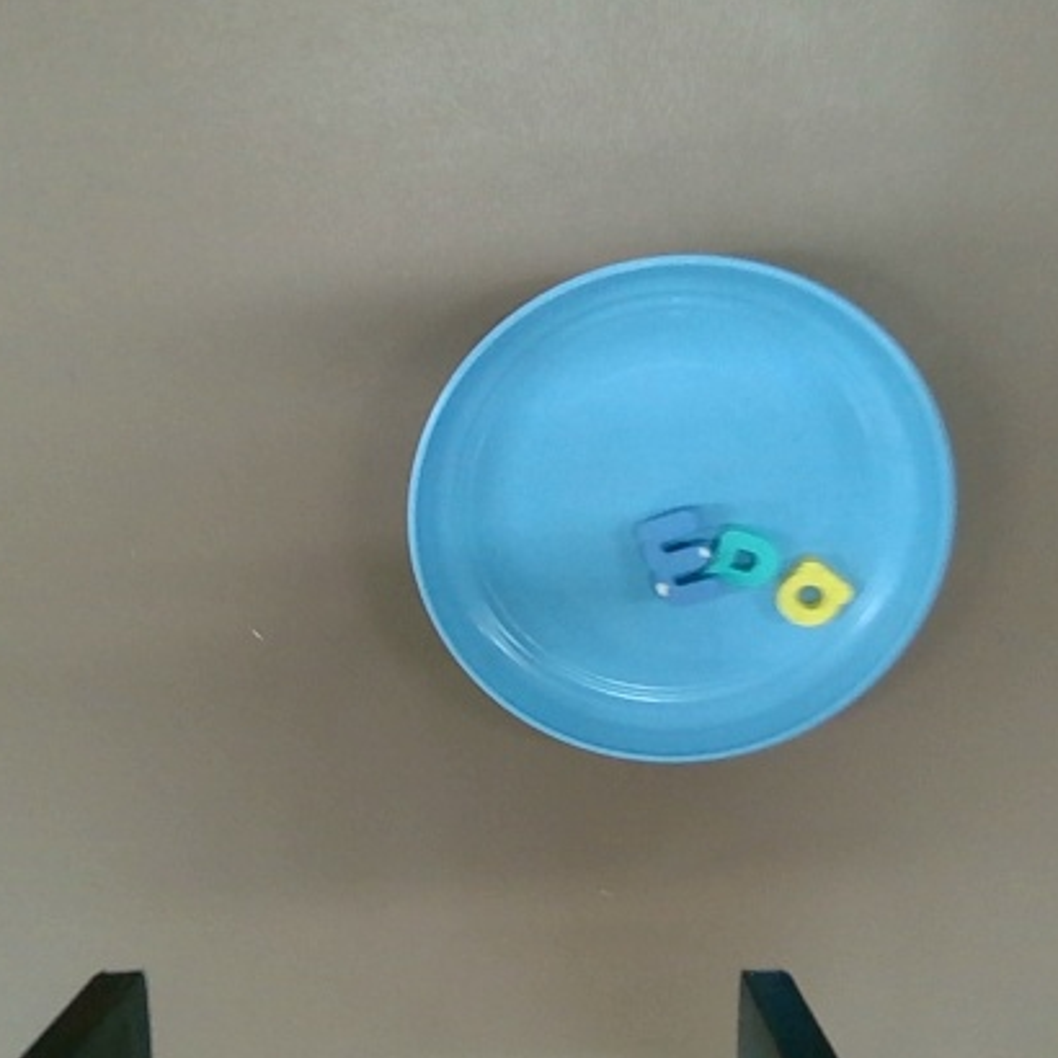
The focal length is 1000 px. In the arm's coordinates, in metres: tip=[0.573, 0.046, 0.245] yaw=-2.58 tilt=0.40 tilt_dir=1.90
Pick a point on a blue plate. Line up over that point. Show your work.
Blue plate: at (530, 476)
Where the gripper would land: (543, 484)
Gap right in the image ≈ -0.005 m
Gap up in the image ≈ 0.003 m
Image right, in the arm's axes = (cos(yaw), sin(yaw)) = (cos(-2.58), sin(-2.58)) = (-0.846, -0.533)
Image up, in the arm's axes = (-sin(yaw), cos(yaw)) = (0.533, -0.846)
Move = gap right * image right + gap up * image up = -0.005 * (-0.846, -0.533) + 0.003 * (0.533, -0.846) = (0.006, 0.000) m
New position = tip + move = (0.573, 0.046) + (0.006, 0.000) = (0.579, 0.046) m
Length of the move = sqrt(0.006^2 + 0.000^2) = 0.006 m
Lined up before the move (within 0.02 m)? 0.006 < 0.02, so yes
